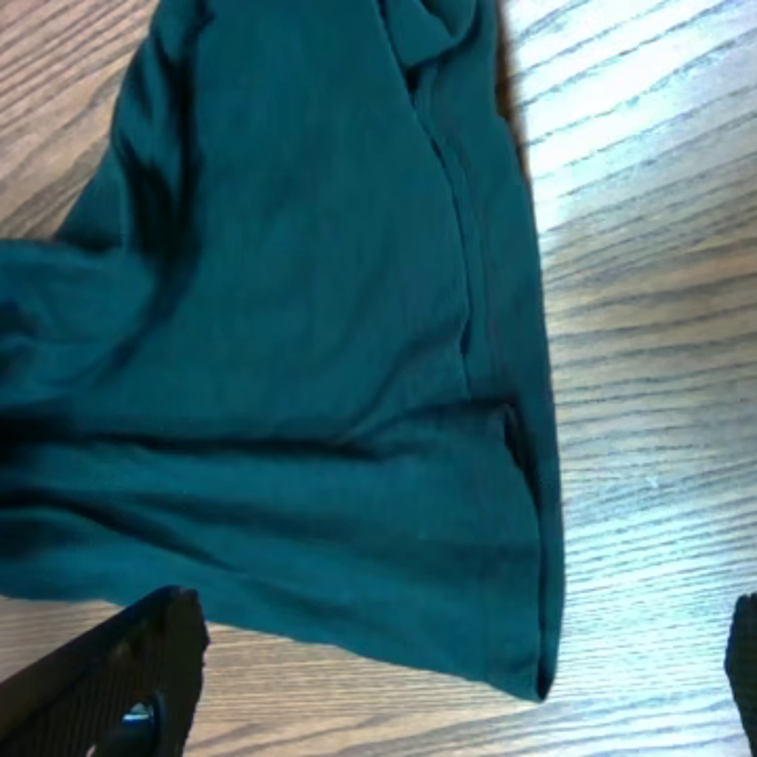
<question>Estimate the straight-line distance from the gripper tips to the cloth at (211, 392). In m, please. Just the number.</question>
<answer>0.202</answer>
